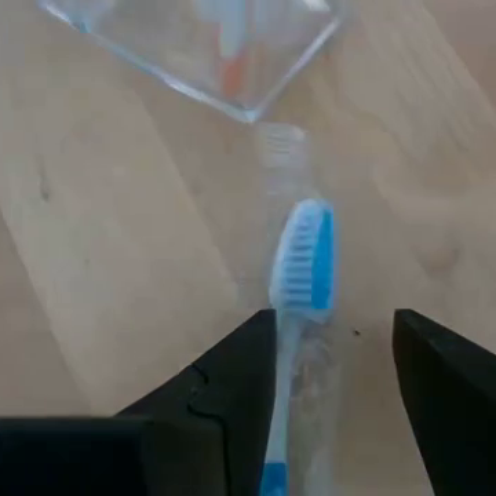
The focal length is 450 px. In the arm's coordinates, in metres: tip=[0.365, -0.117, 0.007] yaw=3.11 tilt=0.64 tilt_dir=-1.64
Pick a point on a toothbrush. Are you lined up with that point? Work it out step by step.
Toothbrush: pixel (303, 273)
Spot straight below the gripper: (331, 329)
Gap right in the image ≈ -0.008 m
Gap up in the image ≈ 0.013 m
Image right, in the arm's axes = (cos(yaw), sin(yaw)) = (cos(3.11), sin(3.11)) = (-1.000, 0.032)
Image up, in the arm's axes = (-sin(yaw), cos(yaw)) = (-0.032, -1.000)
Move = gap right · image right + gap up · image up = -0.008 · (-1.000, 0.032) + 0.013 · (-0.032, -1.000) = (0.008, -0.013) m
Goal = tip + move = (0.365, -0.117) + (0.008, -0.013) = (0.373, -0.130) m
Length of the move = √(0.008² + (-0.013)²) = 0.015 m
Lined up (within 0.02 m)? 0.015 < 0.02, so yes
